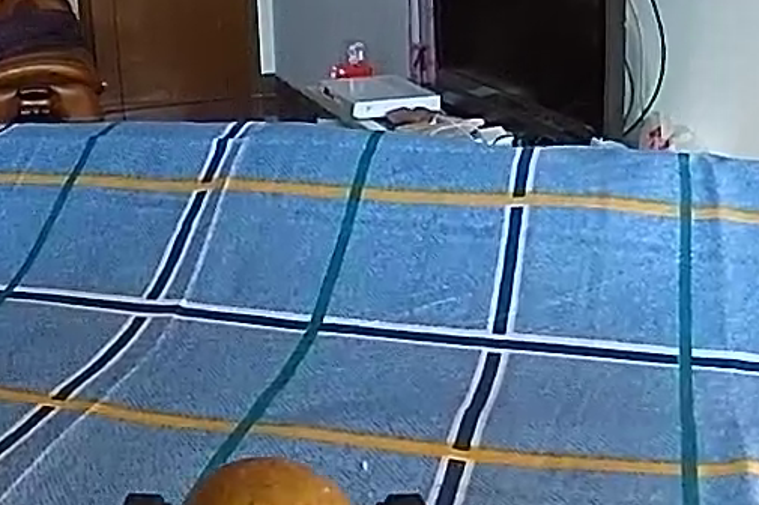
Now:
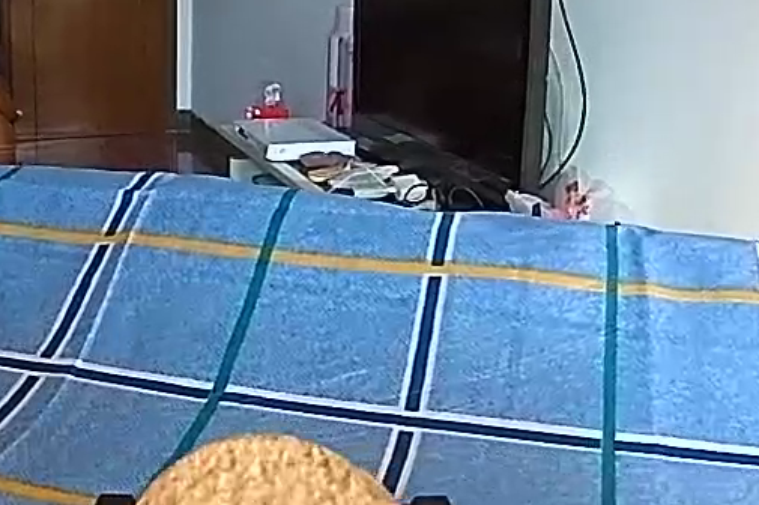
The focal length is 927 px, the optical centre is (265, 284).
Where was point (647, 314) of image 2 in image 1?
[719, 237]
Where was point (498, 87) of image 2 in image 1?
[577, 36]
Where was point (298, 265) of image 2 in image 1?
[387, 201]
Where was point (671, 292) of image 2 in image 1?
[742, 215]
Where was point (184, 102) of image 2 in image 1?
[268, 66]
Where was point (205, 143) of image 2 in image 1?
[291, 104]
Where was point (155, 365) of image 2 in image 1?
[256, 301]
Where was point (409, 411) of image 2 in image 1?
[497, 333]
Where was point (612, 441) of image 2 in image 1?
[689, 357]
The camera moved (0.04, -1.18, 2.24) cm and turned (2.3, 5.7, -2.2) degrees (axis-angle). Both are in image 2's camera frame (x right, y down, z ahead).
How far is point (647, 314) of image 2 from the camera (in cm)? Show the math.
Match in image 1: (719, 237)
Lens distortion: too large to triangulate
Depth ~ 37.0 cm
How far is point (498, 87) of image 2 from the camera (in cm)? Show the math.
Match in image 1: (577, 36)
Lens distortion: too large to triangulate
Depth ~ 162.0 cm
